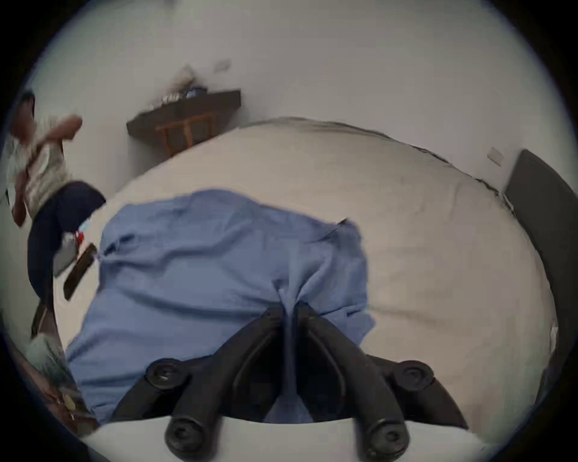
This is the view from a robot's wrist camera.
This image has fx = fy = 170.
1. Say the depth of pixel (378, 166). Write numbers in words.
forty-nine centimetres
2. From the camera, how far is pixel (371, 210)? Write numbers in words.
thirty-one centimetres
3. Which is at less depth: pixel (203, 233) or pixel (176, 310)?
pixel (176, 310)
